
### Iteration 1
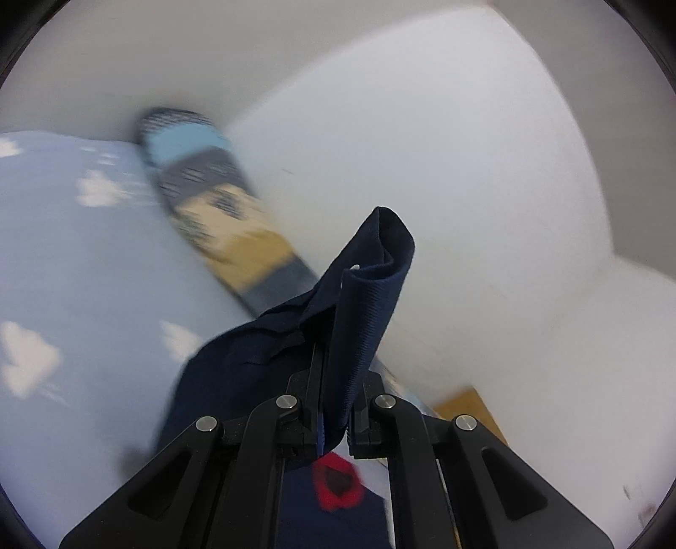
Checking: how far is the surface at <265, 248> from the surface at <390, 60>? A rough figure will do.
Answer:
~1037 millimetres
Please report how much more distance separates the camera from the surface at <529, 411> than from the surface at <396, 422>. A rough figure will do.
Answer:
Approximately 1419 millimetres.
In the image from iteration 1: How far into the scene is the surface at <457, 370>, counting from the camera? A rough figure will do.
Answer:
I'd say 1349 millimetres.

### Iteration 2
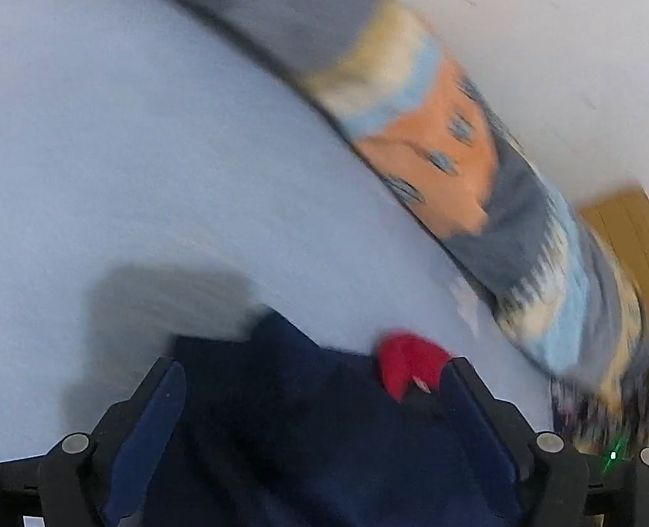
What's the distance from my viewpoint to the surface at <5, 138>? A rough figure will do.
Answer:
The camera is 160 millimetres from the surface at <5, 138>.
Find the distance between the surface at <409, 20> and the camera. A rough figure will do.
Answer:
The surface at <409, 20> sits about 378 millimetres away.
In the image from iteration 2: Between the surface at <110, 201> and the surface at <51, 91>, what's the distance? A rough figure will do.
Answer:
Just about 91 millimetres.
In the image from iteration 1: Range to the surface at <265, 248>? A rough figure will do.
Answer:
689 millimetres.

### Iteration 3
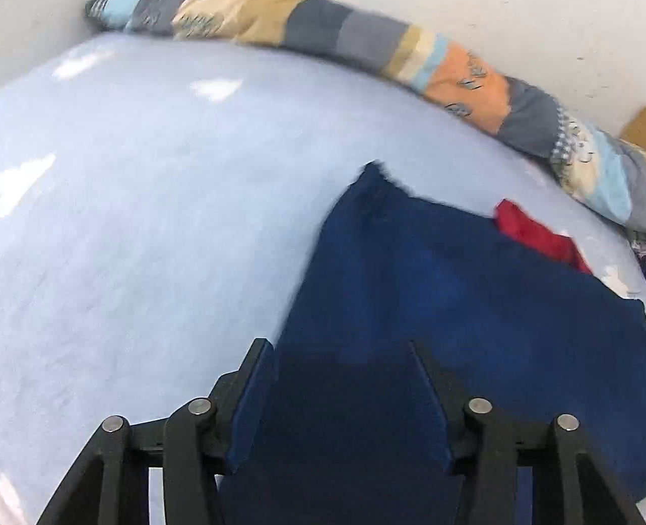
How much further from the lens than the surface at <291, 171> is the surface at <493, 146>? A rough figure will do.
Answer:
Around 220 millimetres, I think.

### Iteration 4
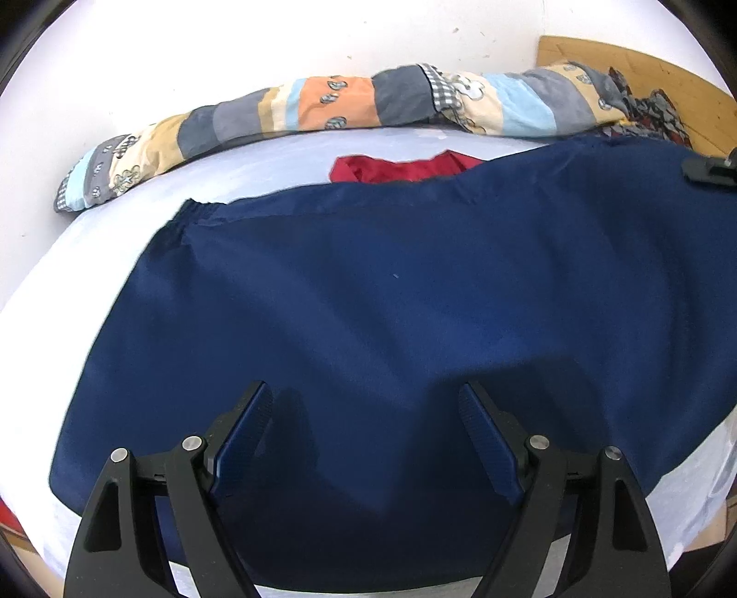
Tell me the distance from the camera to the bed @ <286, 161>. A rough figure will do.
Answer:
That's 416 millimetres.

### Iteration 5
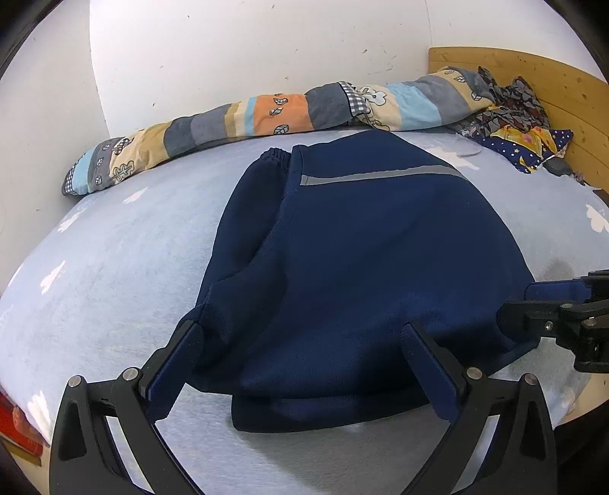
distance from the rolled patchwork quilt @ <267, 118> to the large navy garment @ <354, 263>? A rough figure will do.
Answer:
Roughly 631 millimetres.
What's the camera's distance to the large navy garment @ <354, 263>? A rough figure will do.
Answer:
I'd say 152 millimetres.
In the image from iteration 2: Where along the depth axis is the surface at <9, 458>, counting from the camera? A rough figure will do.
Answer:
That's 115 millimetres.
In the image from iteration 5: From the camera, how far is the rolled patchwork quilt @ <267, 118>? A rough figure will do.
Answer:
I'd estimate 611 millimetres.
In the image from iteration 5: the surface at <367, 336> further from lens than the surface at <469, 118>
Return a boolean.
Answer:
false
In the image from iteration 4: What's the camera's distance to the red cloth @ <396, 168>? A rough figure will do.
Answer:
Its depth is about 303 millimetres.
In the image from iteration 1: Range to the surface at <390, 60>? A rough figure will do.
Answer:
The depth is 853 millimetres.
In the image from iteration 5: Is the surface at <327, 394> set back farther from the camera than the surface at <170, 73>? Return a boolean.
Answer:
false
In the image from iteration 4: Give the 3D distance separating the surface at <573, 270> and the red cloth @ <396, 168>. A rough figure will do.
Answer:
Looks like 235 millimetres.
